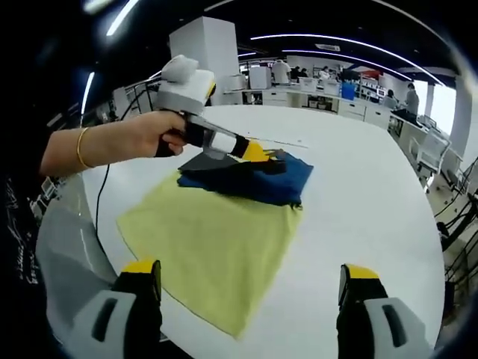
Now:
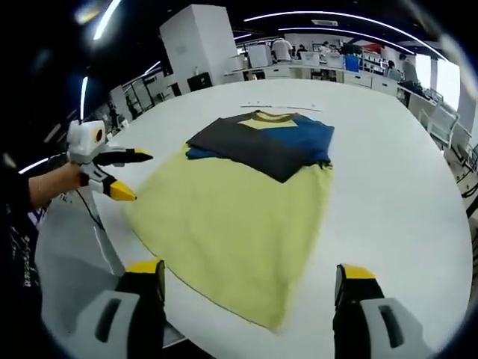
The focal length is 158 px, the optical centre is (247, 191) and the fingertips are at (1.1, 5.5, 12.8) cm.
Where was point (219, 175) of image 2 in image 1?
[204, 205]
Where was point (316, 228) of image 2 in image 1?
[277, 262]
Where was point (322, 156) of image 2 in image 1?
[294, 198]
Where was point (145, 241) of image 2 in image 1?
[135, 252]
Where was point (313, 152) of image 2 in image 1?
[287, 193]
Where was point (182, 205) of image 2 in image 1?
[171, 229]
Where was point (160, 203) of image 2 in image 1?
[151, 223]
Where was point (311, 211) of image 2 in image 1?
[276, 247]
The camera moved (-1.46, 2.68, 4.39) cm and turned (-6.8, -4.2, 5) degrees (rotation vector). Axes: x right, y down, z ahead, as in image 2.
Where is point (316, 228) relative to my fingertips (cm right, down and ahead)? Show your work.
In image 1: (277, 262)
Lens distortion: too large to triangulate
Depth ~ 16.7 cm
Right of the camera ~ 7.9 cm
Down from the camera ~ 4.3 cm
Offset = (right, down, depth) - fingertips = (7.9, 4.3, 16.7) - (1.1, 5.5, 12.8) = (6.8, -1.2, 3.9) cm
Would the fingertips close on that exact spot? no
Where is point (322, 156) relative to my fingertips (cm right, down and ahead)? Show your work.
In image 1: (294, 198)
Lens distortion: too large to triangulate
Depth ~ 23.4 cm
Right of the camera ~ 12.2 cm
Down from the camera ~ -5.7 cm
Offset = (right, down, depth) - fingertips = (12.2, -5.7, 23.4) - (1.1, 5.5, 12.8) = (11.1, -11.2, 10.6) cm
Would the fingertips close on that exact spot? no
